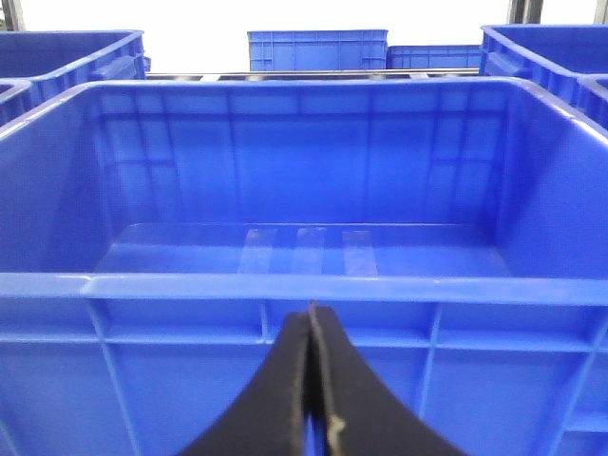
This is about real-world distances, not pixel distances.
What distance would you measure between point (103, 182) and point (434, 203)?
13.68 inches

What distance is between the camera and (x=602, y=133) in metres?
0.315

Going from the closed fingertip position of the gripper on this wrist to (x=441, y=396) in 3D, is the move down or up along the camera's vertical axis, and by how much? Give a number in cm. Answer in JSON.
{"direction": "down", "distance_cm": 4.9}

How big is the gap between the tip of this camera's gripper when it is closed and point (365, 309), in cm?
7.3

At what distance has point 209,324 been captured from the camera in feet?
0.647

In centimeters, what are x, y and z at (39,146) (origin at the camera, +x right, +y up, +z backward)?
(-20.8, 5.6, -37.6)

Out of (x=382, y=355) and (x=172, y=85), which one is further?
(x=172, y=85)

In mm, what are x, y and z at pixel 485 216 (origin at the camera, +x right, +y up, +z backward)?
(196, 1, -499)

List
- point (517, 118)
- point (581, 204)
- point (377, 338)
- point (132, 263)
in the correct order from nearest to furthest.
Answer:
1. point (377, 338)
2. point (581, 204)
3. point (517, 118)
4. point (132, 263)

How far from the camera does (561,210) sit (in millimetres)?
352

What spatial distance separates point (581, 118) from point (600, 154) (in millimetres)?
50

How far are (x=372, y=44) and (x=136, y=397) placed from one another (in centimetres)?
140.0

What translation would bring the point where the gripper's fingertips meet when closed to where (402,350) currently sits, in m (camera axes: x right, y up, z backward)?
(0.040, -0.024, -0.082)

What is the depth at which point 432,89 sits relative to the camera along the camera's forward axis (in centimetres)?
44.5

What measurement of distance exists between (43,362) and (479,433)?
20.4 cm

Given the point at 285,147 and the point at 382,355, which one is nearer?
the point at 382,355

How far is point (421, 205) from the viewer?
50.6cm

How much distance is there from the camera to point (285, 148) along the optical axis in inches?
18.87

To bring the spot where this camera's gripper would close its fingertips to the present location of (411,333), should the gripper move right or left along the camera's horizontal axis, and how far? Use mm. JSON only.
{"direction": "right", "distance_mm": 43}

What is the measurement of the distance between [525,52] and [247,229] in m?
0.386

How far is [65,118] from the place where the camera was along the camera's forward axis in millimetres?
413

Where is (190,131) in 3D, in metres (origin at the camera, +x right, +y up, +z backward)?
(-0.112, 0.087, -0.476)

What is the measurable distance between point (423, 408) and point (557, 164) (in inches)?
9.50

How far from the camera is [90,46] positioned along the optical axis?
76.1cm

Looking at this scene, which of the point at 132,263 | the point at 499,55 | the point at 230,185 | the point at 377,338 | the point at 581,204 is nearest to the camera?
the point at 377,338

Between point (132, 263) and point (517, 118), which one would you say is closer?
point (517, 118)

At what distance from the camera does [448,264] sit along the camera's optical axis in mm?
459
